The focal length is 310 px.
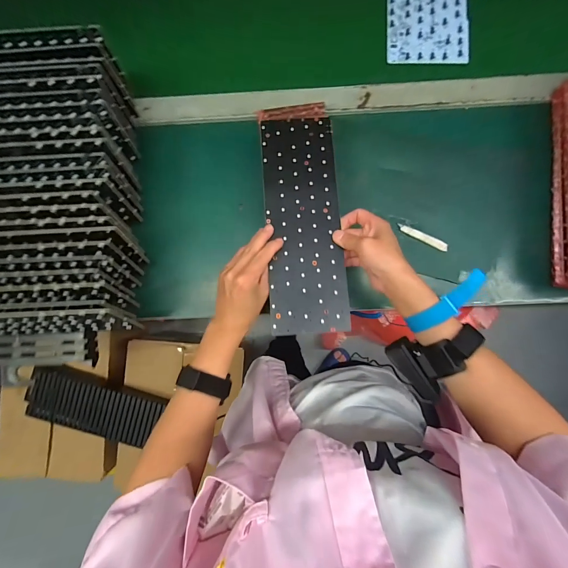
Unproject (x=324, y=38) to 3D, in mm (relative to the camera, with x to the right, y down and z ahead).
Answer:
(83, -505, 633)

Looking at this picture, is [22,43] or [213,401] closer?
[213,401]

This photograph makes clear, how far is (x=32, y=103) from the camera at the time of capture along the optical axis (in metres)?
0.377

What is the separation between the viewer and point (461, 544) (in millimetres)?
170

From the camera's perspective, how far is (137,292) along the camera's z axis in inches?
18.04

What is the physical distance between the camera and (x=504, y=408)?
26.8 cm

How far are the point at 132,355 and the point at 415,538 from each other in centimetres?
96.8

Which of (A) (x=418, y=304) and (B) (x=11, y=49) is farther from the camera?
(B) (x=11, y=49)

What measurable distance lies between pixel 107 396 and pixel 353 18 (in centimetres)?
117.6

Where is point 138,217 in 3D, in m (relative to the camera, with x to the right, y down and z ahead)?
(-0.208, -0.096, 0.441)

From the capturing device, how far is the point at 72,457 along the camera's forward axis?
40.45 inches

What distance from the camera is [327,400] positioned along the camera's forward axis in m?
0.374

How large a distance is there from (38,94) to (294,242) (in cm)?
35.9

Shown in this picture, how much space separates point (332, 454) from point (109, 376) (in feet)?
3.194

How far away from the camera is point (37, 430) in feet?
3.576

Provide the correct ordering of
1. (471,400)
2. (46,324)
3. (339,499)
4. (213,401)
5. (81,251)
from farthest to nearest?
(46,324) → (81,251) → (213,401) → (471,400) → (339,499)

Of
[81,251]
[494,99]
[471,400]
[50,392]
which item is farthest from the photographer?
[50,392]

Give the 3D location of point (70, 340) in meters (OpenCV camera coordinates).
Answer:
(-0.319, 0.085, 0.461)

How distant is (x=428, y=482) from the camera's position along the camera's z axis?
203mm

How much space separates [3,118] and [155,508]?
0.473 metres

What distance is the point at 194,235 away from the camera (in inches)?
20.39

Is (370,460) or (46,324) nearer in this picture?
(370,460)

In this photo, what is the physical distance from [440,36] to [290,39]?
1.006ft
